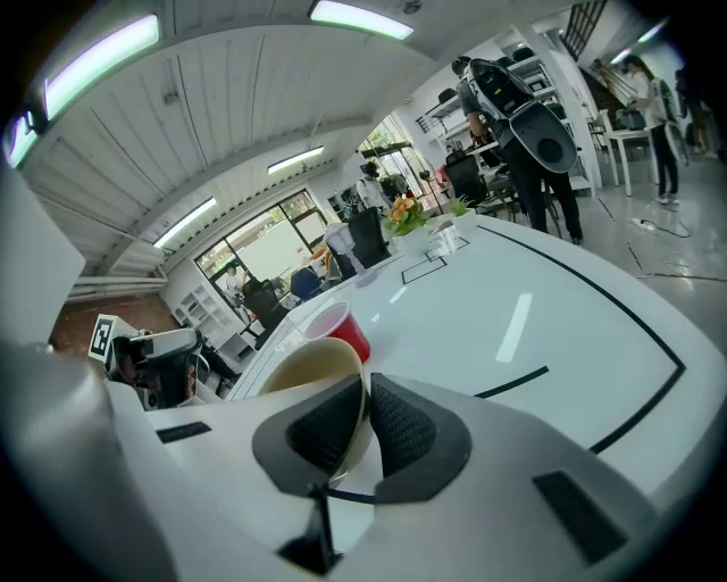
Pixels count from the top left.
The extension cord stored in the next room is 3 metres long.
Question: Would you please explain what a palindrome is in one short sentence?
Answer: A palindrome is a word or phrase that reads the same forwards and backwards.

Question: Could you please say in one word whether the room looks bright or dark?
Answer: Bright

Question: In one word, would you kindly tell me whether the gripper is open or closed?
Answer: Closed

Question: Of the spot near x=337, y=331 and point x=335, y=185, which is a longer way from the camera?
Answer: Point x=335, y=185.

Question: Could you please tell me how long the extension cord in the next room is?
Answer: 3 metres

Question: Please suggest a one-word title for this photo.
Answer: Workshop

